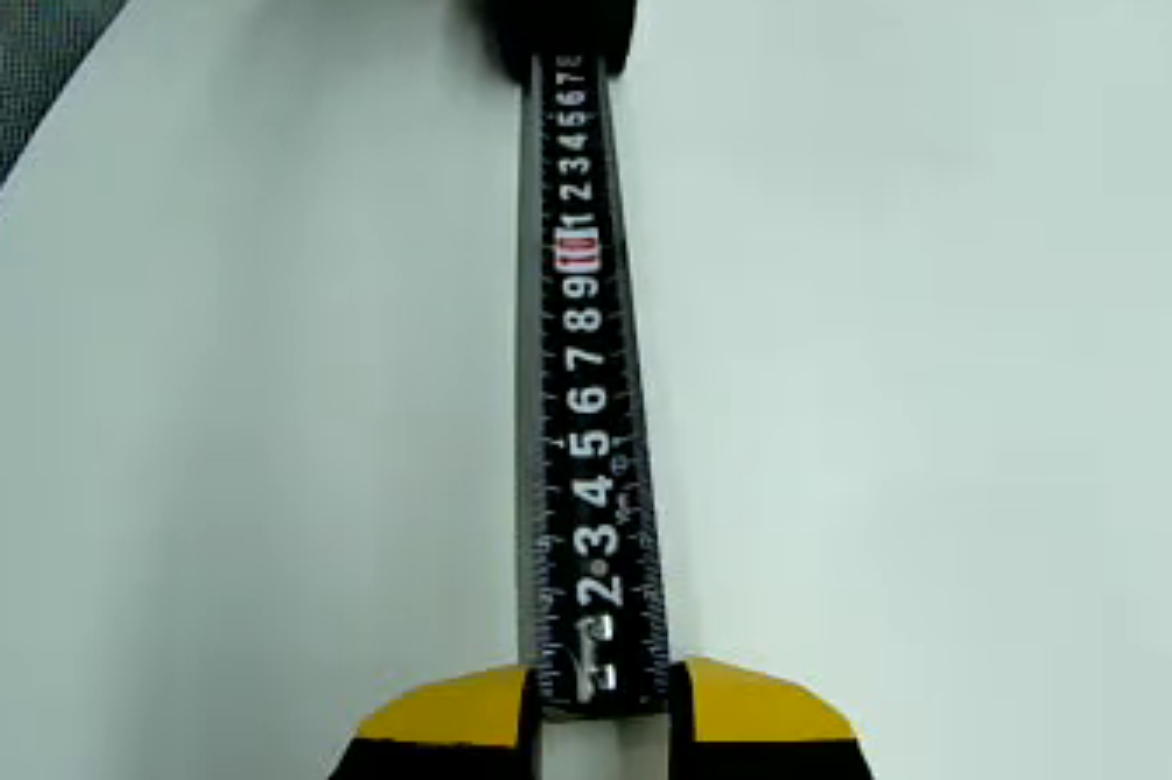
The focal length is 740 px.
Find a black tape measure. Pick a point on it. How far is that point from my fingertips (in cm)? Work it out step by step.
Where the fingertips would meet: pixel (631, 642), depth ≈ 12.5 cm
Black tape measure: pixel (592, 540), depth ≈ 13.4 cm
Forward = object depth - fingertip depth = 13.4 - 12.5 = 0.9 cm
Right of the fingertips ≈ -0.7 cm
Down from the fingertips ≈ -1.7 cm
Straight-line distance = √(forward² + right² + down²) = √(0.9² + (-0.7)² + (-1.7)²) = 2.0 cm
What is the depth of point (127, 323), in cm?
18.1
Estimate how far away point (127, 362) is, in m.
0.17
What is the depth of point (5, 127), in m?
0.26
